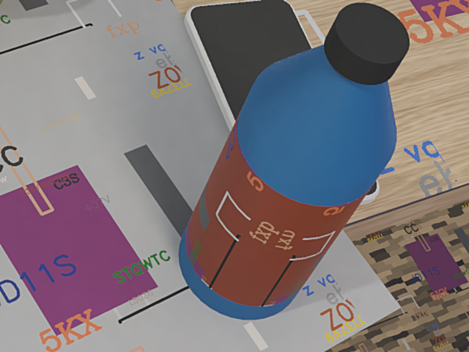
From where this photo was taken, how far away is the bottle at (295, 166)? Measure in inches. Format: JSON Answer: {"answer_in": 17.1}
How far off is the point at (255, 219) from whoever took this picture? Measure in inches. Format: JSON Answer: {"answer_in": 18.5}
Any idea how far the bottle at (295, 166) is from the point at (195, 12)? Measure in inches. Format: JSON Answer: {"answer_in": 8.7}
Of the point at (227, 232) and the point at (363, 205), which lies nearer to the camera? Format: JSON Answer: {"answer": "point at (227, 232)"}
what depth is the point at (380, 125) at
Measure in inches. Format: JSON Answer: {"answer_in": 17.2}
